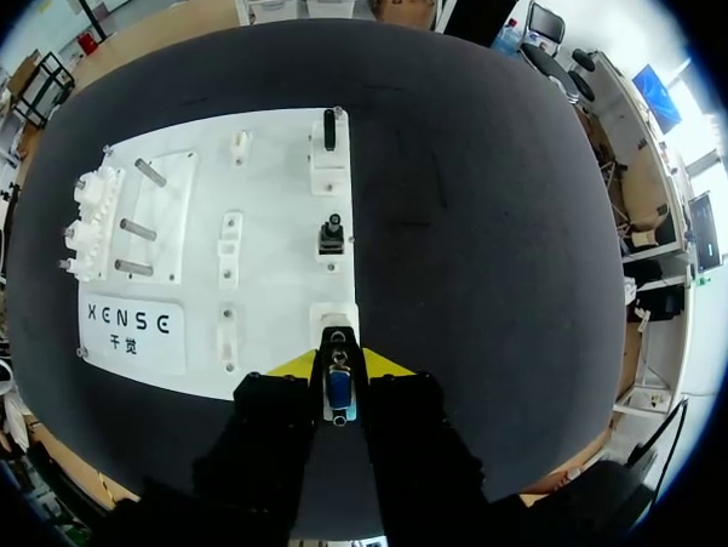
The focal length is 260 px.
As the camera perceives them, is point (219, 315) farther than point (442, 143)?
No

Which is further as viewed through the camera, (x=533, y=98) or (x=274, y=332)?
(x=533, y=98)

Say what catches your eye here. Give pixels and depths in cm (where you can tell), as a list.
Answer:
- empty white socket [331, 322]
- multi-pin plug [339, 389]: 10.2 cm

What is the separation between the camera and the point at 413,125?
0.223 m

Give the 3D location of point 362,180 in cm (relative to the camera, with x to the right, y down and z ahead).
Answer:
(-0.1, -7.9, 20.7)

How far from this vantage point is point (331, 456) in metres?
0.176

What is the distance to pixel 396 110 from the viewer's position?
8.77 inches

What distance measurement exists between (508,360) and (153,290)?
32.6 centimetres

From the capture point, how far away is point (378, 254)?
20.2 centimetres

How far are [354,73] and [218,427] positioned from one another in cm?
37.7

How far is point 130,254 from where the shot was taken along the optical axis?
0.155 metres

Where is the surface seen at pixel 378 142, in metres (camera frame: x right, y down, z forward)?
(0.015, -0.120, 0.214)

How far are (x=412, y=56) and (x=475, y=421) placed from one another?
0.427 meters

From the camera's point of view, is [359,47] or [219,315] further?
[359,47]

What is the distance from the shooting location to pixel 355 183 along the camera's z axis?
0.206 meters

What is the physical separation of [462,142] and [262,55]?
26.3 cm

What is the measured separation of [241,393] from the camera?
0.246ft

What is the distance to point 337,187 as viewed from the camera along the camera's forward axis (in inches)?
7.52
